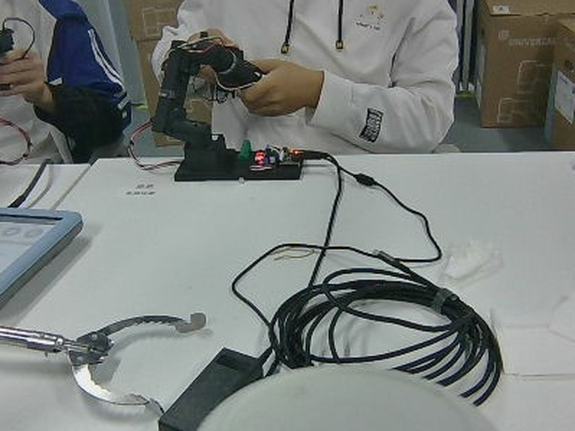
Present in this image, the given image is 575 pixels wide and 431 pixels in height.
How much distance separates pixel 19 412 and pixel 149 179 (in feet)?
1.601

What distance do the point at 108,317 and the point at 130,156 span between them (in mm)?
471

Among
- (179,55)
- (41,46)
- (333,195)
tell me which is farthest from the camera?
(41,46)

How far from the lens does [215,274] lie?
32.05 inches

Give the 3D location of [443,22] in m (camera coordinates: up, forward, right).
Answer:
(0.376, 1.318, 0.303)

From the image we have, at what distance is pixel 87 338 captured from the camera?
2.280ft

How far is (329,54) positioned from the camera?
1275 millimetres

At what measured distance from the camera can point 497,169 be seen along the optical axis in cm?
99.6

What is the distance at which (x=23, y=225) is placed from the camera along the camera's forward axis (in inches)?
35.01

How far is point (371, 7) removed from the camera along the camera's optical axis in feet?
4.202

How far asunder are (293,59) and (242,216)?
18.89 inches

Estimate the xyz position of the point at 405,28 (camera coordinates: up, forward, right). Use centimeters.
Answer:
(36.0, 130.0, 22.7)

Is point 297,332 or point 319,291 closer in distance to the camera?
point 297,332

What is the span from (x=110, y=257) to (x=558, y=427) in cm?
56.1

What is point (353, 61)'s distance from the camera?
4.182ft

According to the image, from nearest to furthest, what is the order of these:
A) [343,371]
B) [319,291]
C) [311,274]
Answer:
[343,371] < [319,291] < [311,274]

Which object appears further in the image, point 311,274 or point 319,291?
point 311,274

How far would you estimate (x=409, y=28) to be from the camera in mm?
1301

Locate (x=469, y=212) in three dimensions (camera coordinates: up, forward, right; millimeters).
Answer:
(4, 893, 242)

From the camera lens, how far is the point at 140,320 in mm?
726

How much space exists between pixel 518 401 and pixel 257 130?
0.812 metres

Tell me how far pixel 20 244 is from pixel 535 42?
2361 mm
